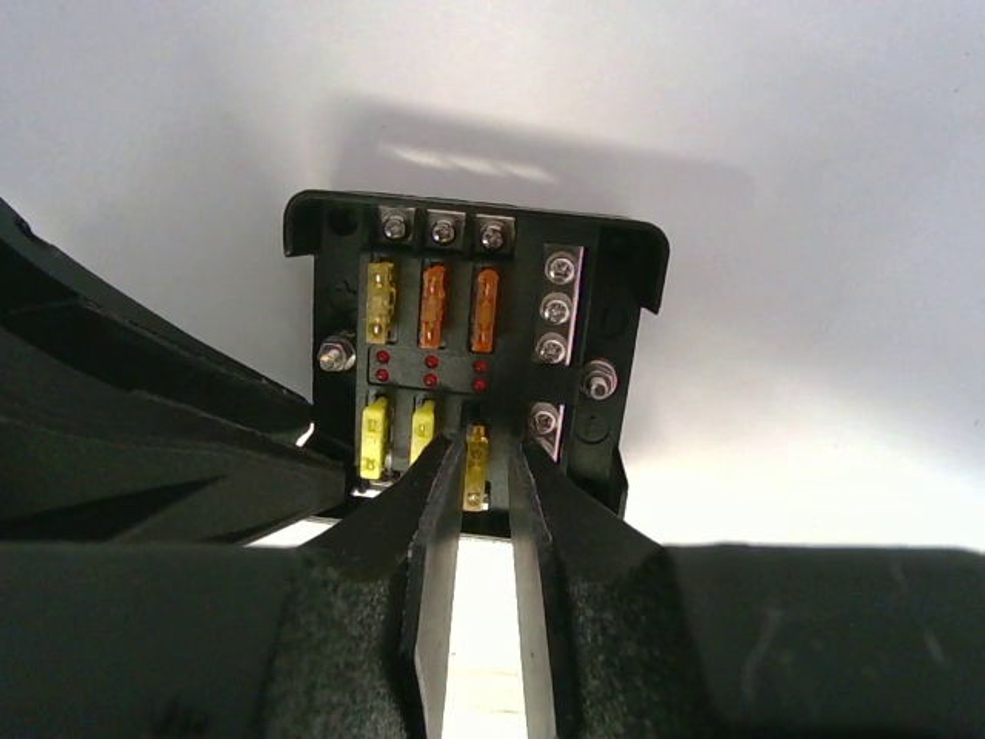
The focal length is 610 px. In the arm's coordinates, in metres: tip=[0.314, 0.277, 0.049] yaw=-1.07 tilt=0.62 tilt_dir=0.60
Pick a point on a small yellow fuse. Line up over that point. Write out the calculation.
Small yellow fuse: pixel (477, 445)
Going straight down, the gripper lands at: (476, 438)
Error right in the picture ≈ 0.000 m
Error up in the picture ≈ -0.001 m
Picture right, in the arm's axes = (cos(yaw), sin(yaw)) = (cos(-1.07), sin(-1.07)) = (0.480, -0.877)
Picture up, in the arm's axes = (-sin(yaw), cos(yaw)) = (0.877, 0.480)
Move = error right × picture right + error up × picture up = 0.000 × (0.480, -0.877) + (-0.001) × (0.877, 0.480) = (-0.001, 0.000) m
Goal = tip + move = (0.314, 0.277) + (-0.001, 0.000) = (0.313, 0.277) m
Distance to move = √((-0.001)² + 0.000²) = 0.001 m
Lined up already (within 0.02 m)? 0.001 < 0.02, so yes
